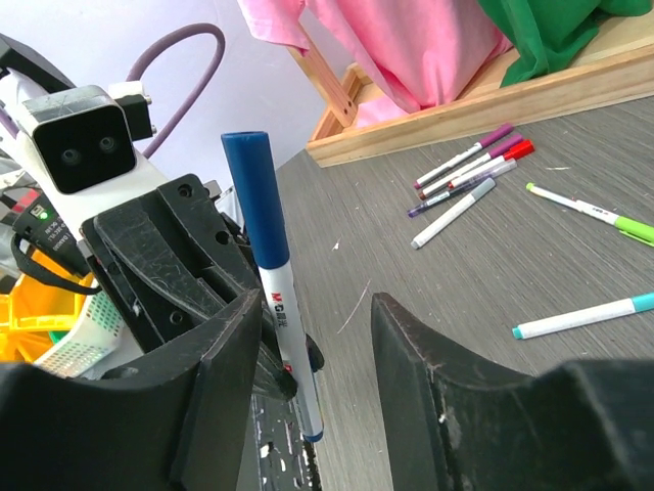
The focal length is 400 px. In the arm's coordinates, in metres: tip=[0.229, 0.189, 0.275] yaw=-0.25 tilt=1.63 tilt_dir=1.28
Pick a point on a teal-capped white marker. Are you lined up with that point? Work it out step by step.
Teal-capped white marker: pixel (639, 304)
Going straight down, the gripper lands at: (498, 473)
Gap right in the image ≈ 0.142 m
Gap up in the image ≈ 0.097 m
Image right, in the arm's axes = (cos(yaw), sin(yaw)) = (cos(-0.25), sin(-0.25)) = (0.969, -0.247)
Image up, in the arm's axes = (-sin(yaw), cos(yaw)) = (0.247, 0.969)
Move = gap right * image right + gap up * image up = 0.142 * (0.969, -0.247) + 0.097 * (0.247, 0.969) = (0.162, 0.059) m
Goal = tip + move = (0.229, 0.189) + (0.162, 0.059) = (0.391, 0.248) m
Length of the move = sqrt(0.162^2 + 0.059^2) = 0.172 m
Lined up (within 0.02 m)? 0.172 >= 0.02, so no
